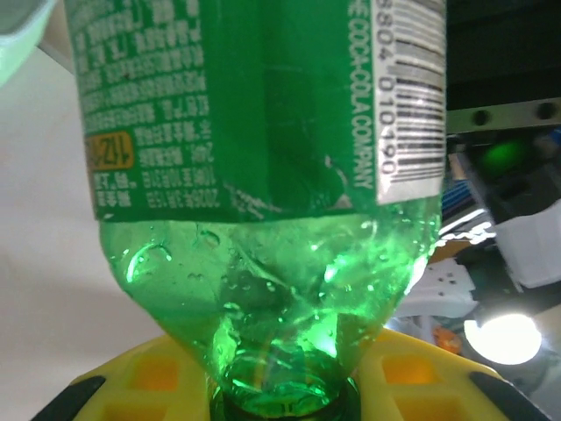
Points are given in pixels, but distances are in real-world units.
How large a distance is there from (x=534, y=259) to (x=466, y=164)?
0.17 meters

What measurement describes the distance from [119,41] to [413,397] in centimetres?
7.4

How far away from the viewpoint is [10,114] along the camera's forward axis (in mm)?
436

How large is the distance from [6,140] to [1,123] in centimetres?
2.6

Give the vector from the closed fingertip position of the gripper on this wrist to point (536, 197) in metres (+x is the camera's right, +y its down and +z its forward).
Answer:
(0.167, -0.043, 0.132)

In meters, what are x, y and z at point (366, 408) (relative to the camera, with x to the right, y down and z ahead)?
(0.014, 0.032, 0.056)

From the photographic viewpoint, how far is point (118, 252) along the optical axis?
2.37 inches

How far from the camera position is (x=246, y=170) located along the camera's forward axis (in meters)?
0.05

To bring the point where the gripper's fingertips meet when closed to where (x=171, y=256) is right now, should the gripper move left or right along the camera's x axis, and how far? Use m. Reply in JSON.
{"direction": "left", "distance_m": 0.019}

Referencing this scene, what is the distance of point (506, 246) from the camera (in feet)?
1.03

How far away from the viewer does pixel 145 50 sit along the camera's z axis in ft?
0.16

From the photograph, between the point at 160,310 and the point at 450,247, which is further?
the point at 450,247

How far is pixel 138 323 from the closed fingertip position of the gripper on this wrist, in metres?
0.37

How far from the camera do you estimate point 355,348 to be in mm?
63

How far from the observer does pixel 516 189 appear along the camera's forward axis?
0.22 metres

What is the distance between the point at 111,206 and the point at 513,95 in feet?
0.44

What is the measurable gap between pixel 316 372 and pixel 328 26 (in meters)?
0.06

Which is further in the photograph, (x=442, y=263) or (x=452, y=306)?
(x=442, y=263)

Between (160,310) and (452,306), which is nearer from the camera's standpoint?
(160,310)

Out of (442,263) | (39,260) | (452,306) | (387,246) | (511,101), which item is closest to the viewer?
(387,246)

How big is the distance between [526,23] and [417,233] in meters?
0.10

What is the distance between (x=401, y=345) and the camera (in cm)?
7.4

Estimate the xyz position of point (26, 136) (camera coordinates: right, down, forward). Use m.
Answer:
(-0.325, -0.094, 0.435)

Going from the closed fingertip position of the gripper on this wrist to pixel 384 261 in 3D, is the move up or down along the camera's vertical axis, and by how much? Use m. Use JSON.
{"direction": "up", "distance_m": 0.026}

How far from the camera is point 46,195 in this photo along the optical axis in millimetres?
411

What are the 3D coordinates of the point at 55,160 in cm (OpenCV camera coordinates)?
(-29.4, -6.5, 44.5)

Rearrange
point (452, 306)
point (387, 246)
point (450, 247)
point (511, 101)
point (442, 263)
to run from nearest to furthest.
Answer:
point (387, 246) < point (511, 101) < point (452, 306) < point (442, 263) < point (450, 247)
